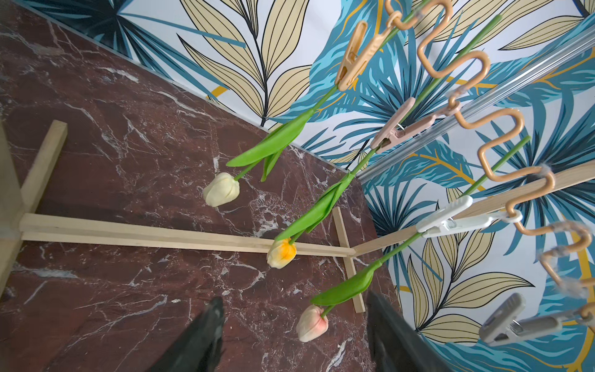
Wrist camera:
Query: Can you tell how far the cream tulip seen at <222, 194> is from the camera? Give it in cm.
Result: 25.6 cm
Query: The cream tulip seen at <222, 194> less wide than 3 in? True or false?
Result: true
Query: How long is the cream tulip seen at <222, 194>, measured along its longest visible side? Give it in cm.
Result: 4.7 cm
